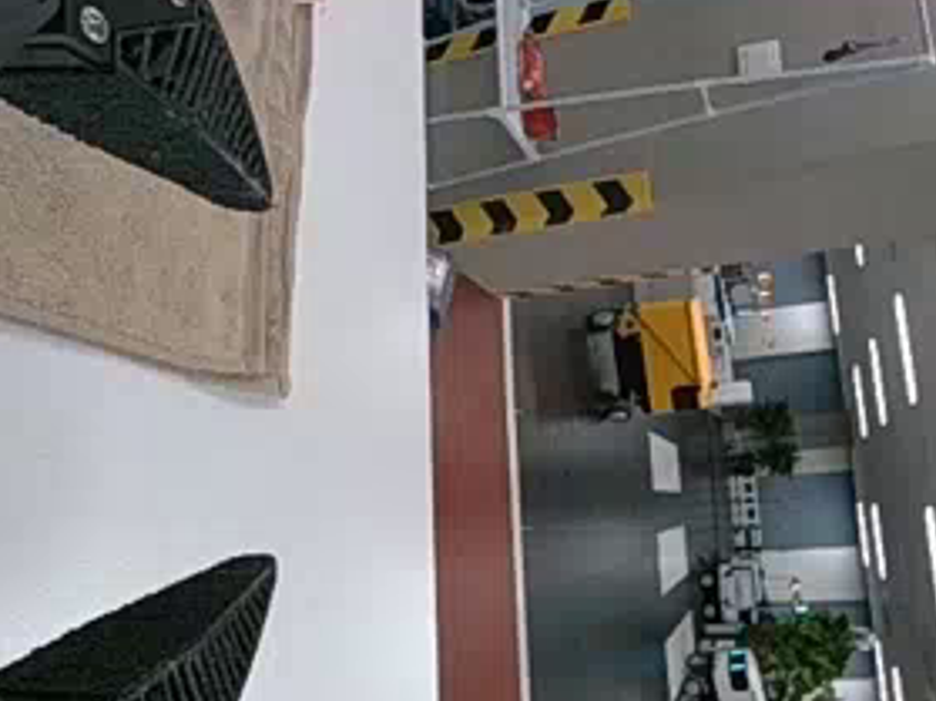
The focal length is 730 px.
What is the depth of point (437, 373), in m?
2.609
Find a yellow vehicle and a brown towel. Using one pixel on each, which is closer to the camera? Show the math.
Yellow vehicle: pixel (649, 340), depth ≈ 472.9 cm
Brown towel: pixel (98, 256), depth ≈ 30.8 cm
Compare the depths: 30.8 < 472.9
Answer: brown towel
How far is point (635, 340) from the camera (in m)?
4.770
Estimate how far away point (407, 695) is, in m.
0.519
